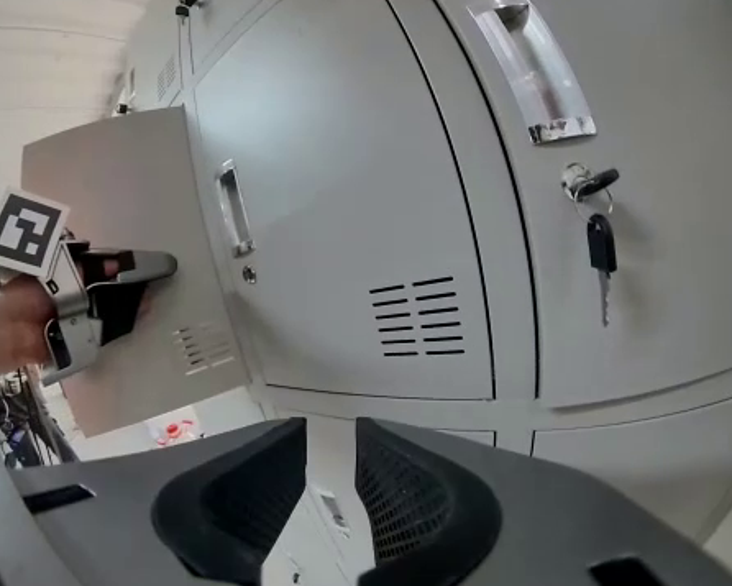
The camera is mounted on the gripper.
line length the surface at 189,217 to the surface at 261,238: 132 mm
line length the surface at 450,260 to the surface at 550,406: 127 mm
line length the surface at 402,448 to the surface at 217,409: 457 mm
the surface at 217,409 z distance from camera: 390 mm
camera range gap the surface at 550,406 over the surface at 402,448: 71 mm
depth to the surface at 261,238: 239 mm
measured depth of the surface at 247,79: 198 mm
